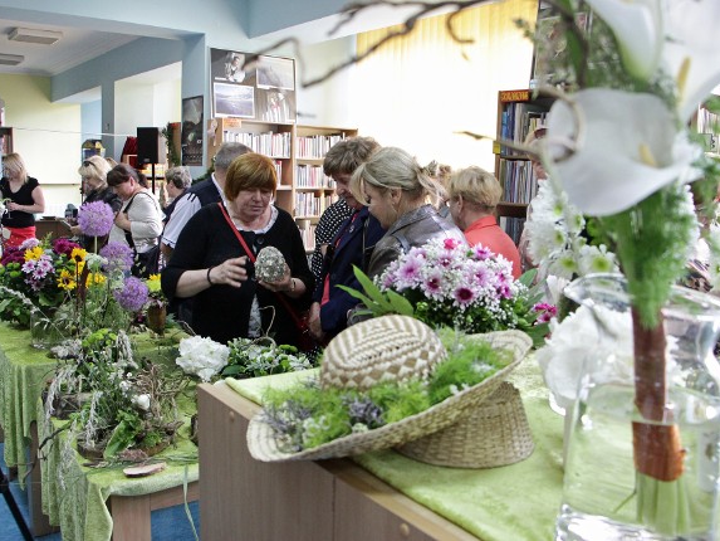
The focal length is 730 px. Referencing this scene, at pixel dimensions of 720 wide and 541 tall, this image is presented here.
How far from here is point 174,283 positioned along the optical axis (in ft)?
8.93

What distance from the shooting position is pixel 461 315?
1.29 meters

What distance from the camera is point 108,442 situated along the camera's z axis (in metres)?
1.88

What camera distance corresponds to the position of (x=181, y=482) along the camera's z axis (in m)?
1.83

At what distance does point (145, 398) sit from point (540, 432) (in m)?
1.23

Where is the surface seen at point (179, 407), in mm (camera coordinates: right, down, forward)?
(-542, 408, 2187)

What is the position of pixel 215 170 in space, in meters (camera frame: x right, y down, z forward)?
(-0.77, -0.53, 3.88)

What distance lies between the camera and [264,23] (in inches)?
282

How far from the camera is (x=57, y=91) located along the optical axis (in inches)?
538

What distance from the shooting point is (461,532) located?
770mm

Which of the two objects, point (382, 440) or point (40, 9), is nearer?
point (382, 440)

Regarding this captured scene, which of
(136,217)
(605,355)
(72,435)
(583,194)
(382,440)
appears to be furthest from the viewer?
(136,217)

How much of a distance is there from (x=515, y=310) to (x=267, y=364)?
0.95 metres

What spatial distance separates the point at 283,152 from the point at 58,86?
7.90 metres

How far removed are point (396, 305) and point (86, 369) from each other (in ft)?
4.32

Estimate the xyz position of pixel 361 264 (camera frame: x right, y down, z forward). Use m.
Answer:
(0.00, -0.02, 2.52)

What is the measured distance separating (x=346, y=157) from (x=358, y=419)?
2262 millimetres

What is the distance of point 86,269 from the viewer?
268 centimetres

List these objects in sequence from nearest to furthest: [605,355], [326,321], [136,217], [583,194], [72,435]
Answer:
[583,194]
[605,355]
[72,435]
[326,321]
[136,217]

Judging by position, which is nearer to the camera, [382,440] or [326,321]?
[382,440]

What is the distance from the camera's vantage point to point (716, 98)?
0.60 meters

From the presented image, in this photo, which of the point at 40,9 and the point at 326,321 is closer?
the point at 326,321

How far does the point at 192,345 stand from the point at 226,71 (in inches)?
220
